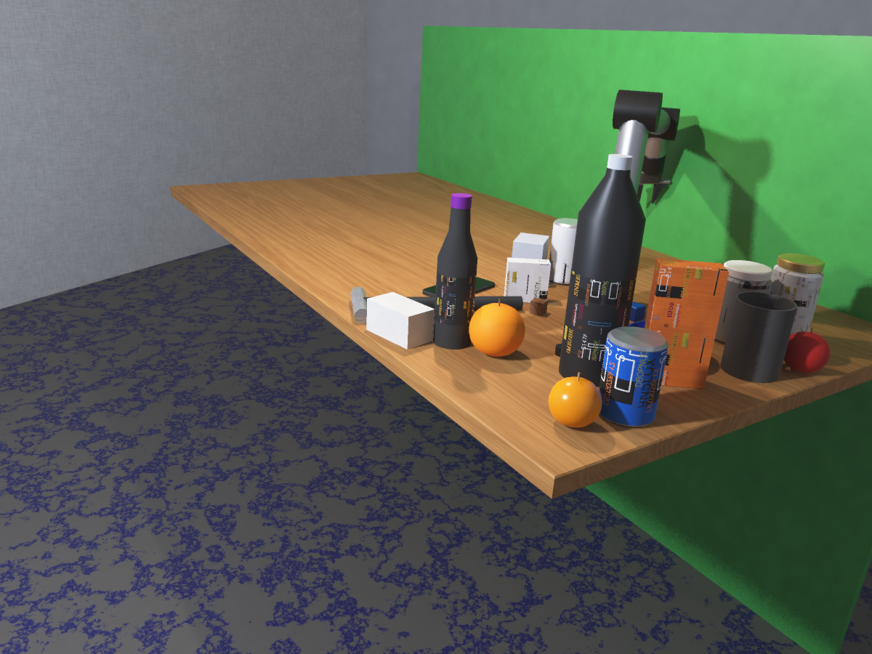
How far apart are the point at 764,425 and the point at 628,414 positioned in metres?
0.799

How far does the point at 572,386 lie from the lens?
0.861 metres

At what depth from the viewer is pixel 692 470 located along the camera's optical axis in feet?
5.598

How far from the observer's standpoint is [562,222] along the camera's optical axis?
4.530ft

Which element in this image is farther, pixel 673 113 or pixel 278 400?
pixel 278 400

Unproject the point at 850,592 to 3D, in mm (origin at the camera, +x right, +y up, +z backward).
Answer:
(827, -530, -1418)

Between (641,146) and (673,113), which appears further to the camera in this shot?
(673,113)

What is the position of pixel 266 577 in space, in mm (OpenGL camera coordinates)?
(-392, -579, -1645)

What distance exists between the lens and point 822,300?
1.371m

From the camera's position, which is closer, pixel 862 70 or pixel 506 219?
pixel 862 70

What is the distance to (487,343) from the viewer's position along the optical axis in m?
1.036

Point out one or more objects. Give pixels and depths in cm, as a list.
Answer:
- can (562, 250): 138.5 cm
- mug (758, 336): 101.0 cm

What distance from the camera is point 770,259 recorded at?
1449 millimetres

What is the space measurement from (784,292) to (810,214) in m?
0.310

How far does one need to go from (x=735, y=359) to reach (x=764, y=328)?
64mm

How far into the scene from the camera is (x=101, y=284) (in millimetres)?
3431

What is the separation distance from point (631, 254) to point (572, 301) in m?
0.102

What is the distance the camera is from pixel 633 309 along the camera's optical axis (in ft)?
4.051
